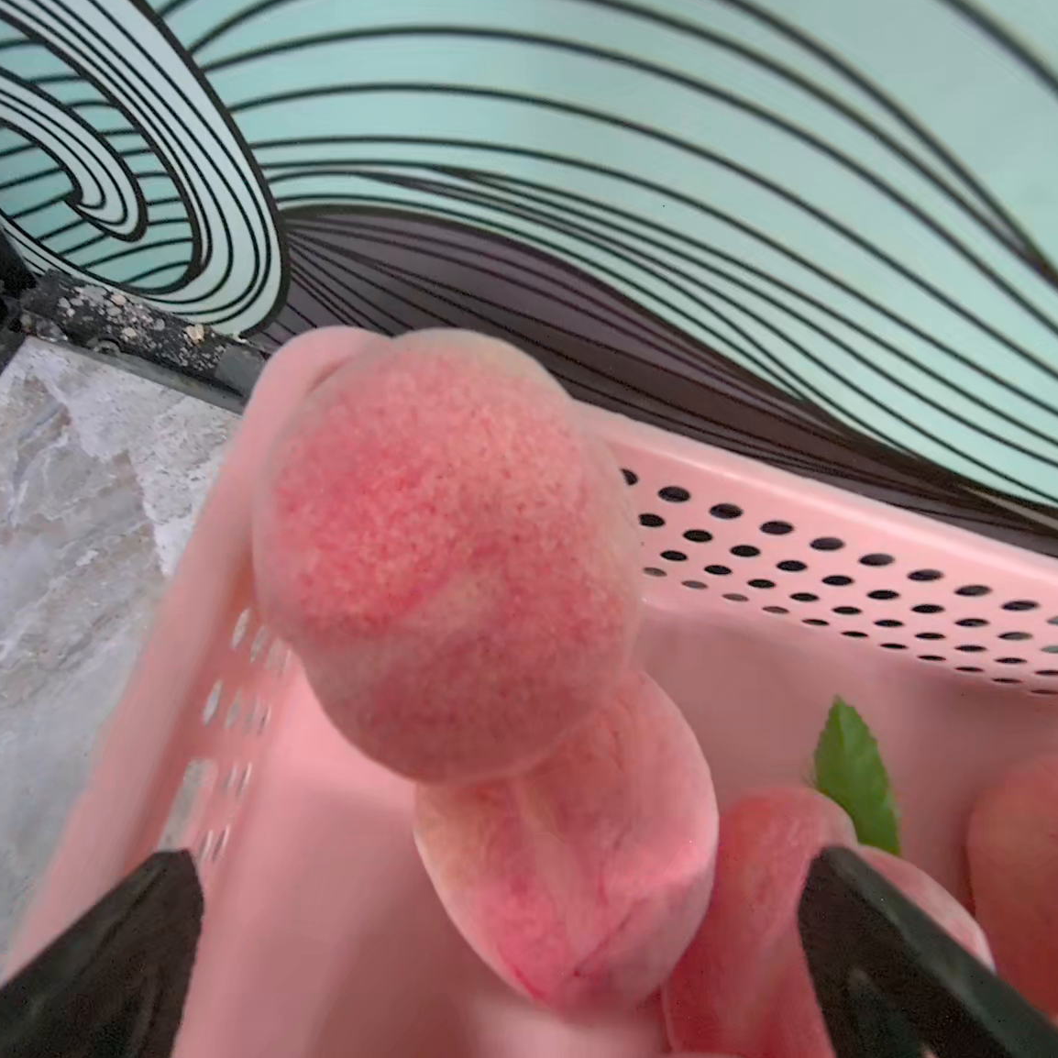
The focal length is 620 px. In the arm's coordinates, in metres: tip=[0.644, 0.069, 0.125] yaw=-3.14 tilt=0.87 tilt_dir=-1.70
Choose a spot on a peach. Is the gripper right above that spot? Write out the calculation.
Peach: at (564, 854)
Where the gripper would land: (464, 854)
Gap right in the picture ≈ 0.020 m
Gap up in the picture ≈ 0.000 m
Picture right, in the arm's axes = (cos(yaw), sin(yaw)) = (cos(-3.14), sin(-3.14)) = (-1.000, -0.002)
Picture up, in the arm's axes = (-sin(yaw), cos(yaw)) = (0.002, -1.000)
Move = gap right × picture right + gap up × picture up = 0.020 × (-1.000, -0.002) + 0.000 × (0.002, -1.000) = (-0.020, 0.000) m
New position = tip + move = (0.644, 0.069) + (-0.020, 0.000) = (0.624, 0.069) m
Length of the move = √((-0.020)² + 0.000²) = 0.02000 m
Lined up (within 0.02 m)? 0.02000 ≥ 0.02, so no
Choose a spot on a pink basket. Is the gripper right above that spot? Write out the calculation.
Pink basket: at (997, 655)
Where the gripper would land: (464, 854)
Gap right in the picture ≈ 0.176 m
Gap up in the picture ≈ 0.050 m
Picture right, in the arm's axes = (cos(yaw), sin(yaw)) = (cos(-3.14), sin(-3.14)) = (-1.000, -0.002)
Picture up, in the arm's axes = (-sin(yaw), cos(yaw)) = (0.002, -1.000)
Move = gap right × picture right + gap up × picture up = 0.176 × (-1.000, -0.002) + 0.050 × (0.002, -1.000) = (-0.176, -0.050) m
New position = tip + move = (0.644, 0.069) + (-0.176, -0.050) = (0.468, 0.019) m
Length of the move = √((-0.176)² + (-0.050)²) = 0.183 m
Lined up (within 0.02 m)? 0.183 ≥ 0.02, so no
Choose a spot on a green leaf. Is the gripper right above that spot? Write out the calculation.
Green leaf: at (845, 758)
Where the gripper would land: (464, 854)
Gap right in the picture ≈ 0.110 m
Gap up in the picture ≈ 0.020 m
Picture right, in the arm's axes = (cos(yaw), sin(yaw)) = (cos(-3.14), sin(-3.14)) = (-1.000, -0.002)
Picture up, in the arm's axes = (-sin(yaw), cos(yaw)) = (0.002, -1.000)
Move = gap right × picture right + gap up × picture up = 0.110 × (-1.000, -0.002) + 0.020 × (0.002, -1.000) = (-0.110, -0.020) m
New position = tip + move = (0.644, 0.069) + (-0.110, -0.020) = (0.534, 0.049) m
Length of the move = √((-0.110)² + (-0.020)²) = 0.112 m
Lined up (within 0.02 m)? 0.112 ≥ 0.02, so no
